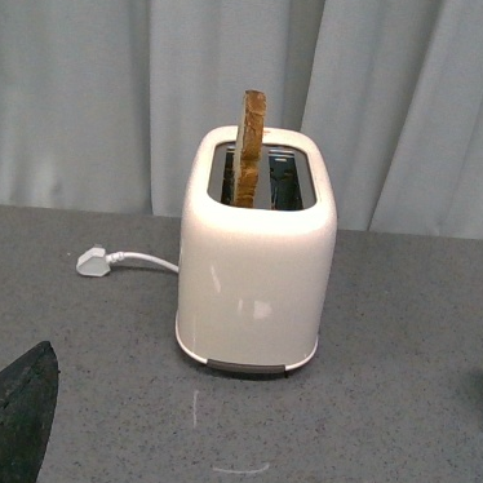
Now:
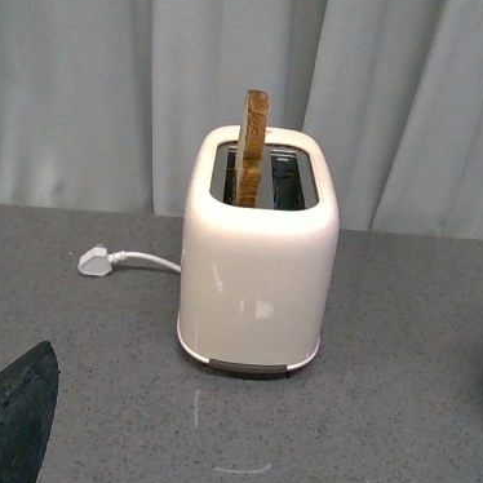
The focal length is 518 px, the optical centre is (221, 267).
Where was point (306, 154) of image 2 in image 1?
[304, 154]
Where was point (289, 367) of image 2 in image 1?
[288, 367]
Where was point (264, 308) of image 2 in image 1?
[262, 308]
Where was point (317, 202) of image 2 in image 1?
[314, 202]
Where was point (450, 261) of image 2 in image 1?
[448, 261]
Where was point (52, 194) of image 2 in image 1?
[50, 194]
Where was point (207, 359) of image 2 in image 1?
[205, 360]
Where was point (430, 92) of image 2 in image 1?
[428, 92]
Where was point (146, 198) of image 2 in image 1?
[144, 198]
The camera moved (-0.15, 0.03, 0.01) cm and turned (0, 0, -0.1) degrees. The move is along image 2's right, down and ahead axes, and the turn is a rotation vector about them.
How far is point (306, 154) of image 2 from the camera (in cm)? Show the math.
Same point in image 1: (304, 154)
Lens distortion: small
With the camera's turn undone = (304, 154) rotated by (0, 0, 0.1) degrees = (304, 154)
Parallax in x = 304 - 306 = -2 px, too small to triangulate
Estimated depth ≈ 50.5 cm
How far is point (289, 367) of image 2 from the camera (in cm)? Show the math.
Same point in image 1: (288, 367)
Lens distortion: small
With the camera's turn undone = (288, 367) rotated by (0, 0, 0.1) degrees = (288, 367)
Parallax in x = 288 - 289 = -1 px, too small to triangulate
Estimated depth ≈ 46.9 cm
